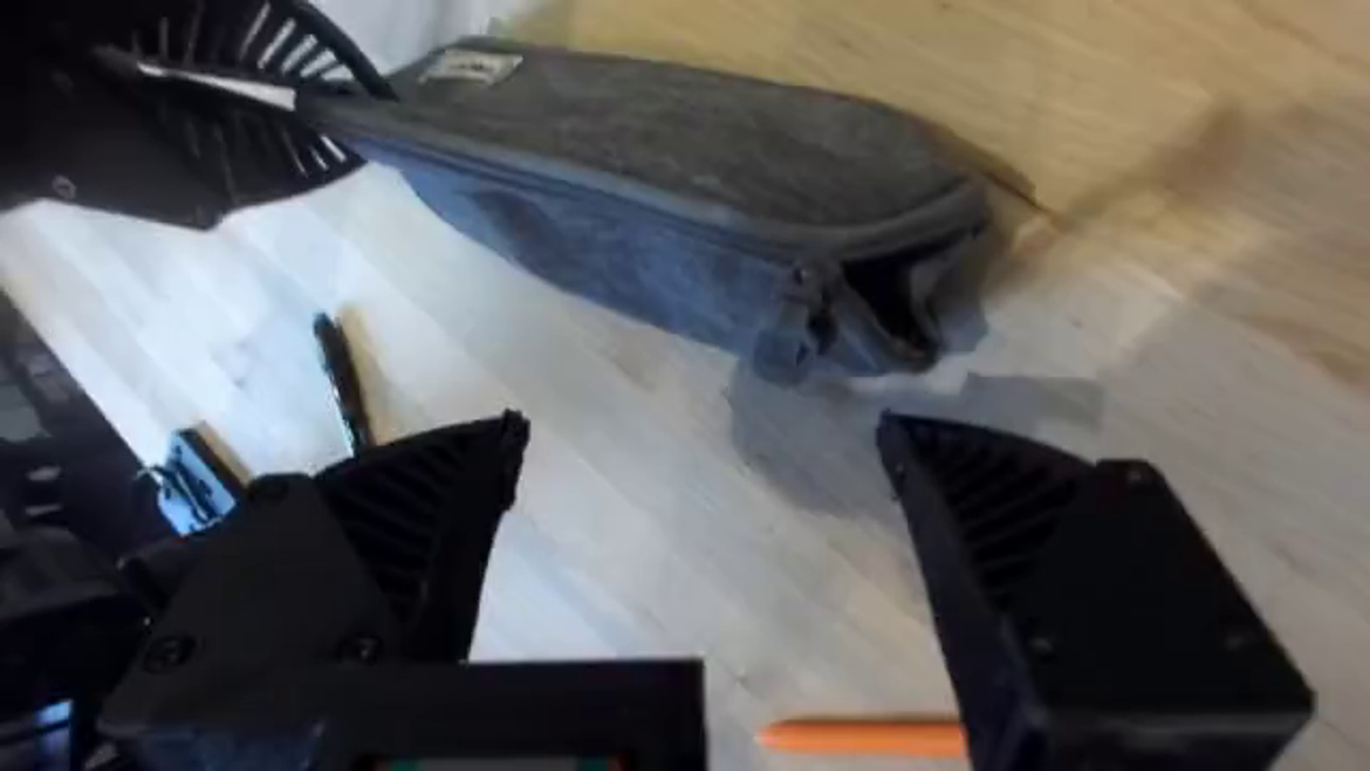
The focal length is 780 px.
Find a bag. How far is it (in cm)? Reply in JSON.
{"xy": [735, 204], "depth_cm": 19.3}
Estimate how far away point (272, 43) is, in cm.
25.2
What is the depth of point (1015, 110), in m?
0.233
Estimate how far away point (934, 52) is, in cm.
24.1
